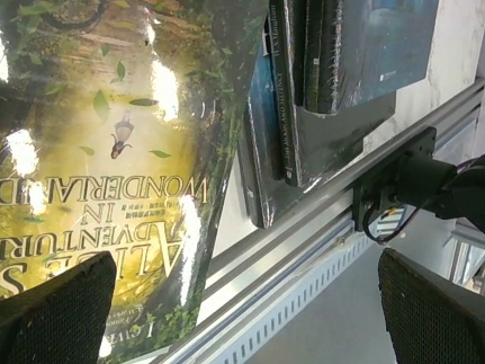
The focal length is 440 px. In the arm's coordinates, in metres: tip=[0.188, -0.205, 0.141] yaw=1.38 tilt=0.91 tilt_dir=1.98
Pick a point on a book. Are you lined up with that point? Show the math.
Book: at (96, 50)
Where the gripper would land if it went straight down: (111, 192)
Error right in the image ~ 0.000 m
Error up in the image ~ 0.062 m
Image right, in the arm's axes = (cos(yaw), sin(yaw)) = (cos(1.38), sin(1.38)) = (0.190, 0.982)
Image up, in the arm's axes = (-sin(yaw), cos(yaw)) = (-0.982, 0.190)
Move = error right * image right + error up * image up = 0.000 * (0.190, 0.982) + 0.062 * (-0.982, 0.190) = (-0.061, 0.012) m
Goal = tip + move = (0.188, -0.205) + (-0.061, 0.012) = (0.127, -0.193) m
Distance to move = sqrt((-0.061)**2 + 0.012**2) = 0.062 m
Lined up (within 0.02 m)? 0.062 >= 0.02, so no
